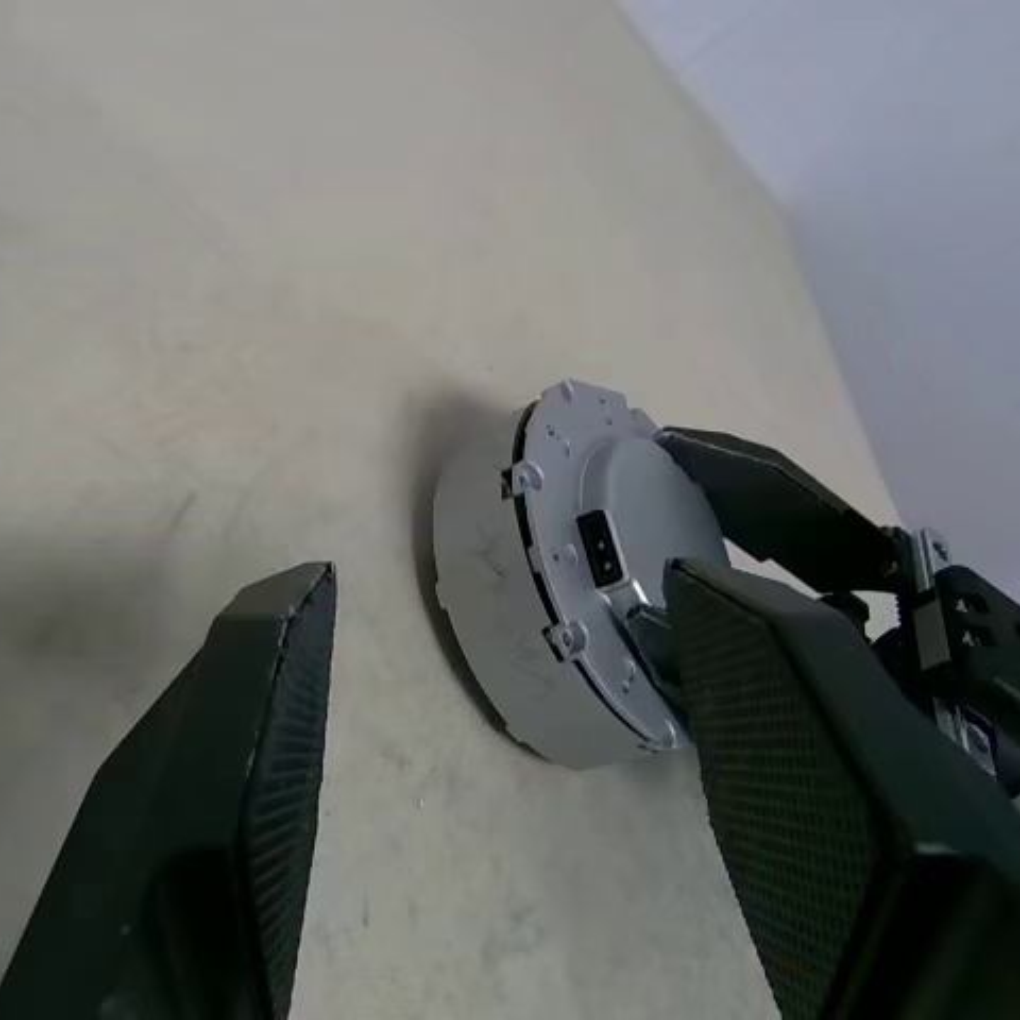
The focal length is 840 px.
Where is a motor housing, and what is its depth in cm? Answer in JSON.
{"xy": [472, 574], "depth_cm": 17.7}
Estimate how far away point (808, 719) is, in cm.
6.8
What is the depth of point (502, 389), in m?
0.256
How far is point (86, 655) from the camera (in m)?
0.127
